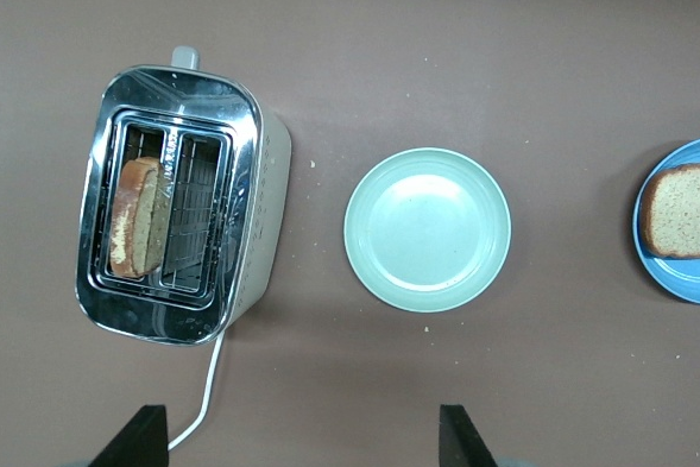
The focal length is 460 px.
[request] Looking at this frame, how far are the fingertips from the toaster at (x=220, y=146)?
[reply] Close to 0.317 m.
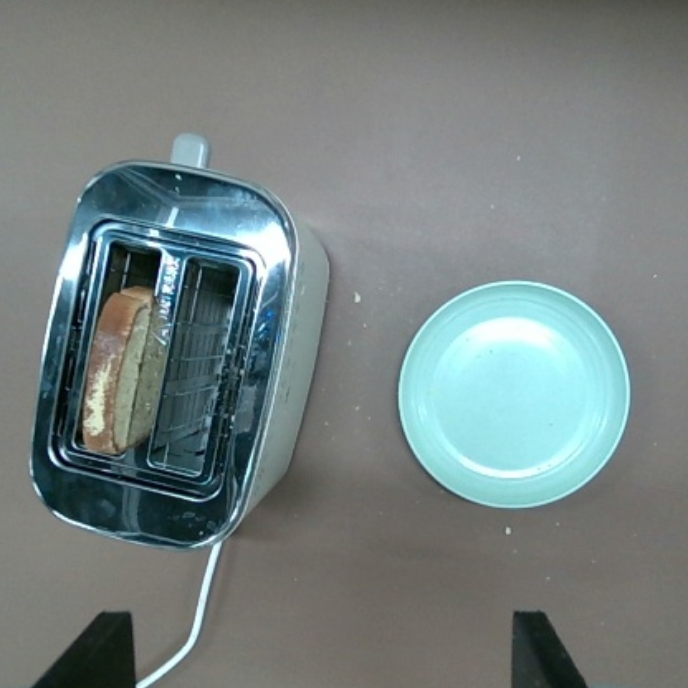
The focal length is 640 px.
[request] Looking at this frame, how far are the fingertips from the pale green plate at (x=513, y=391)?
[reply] Close to 0.437 m.
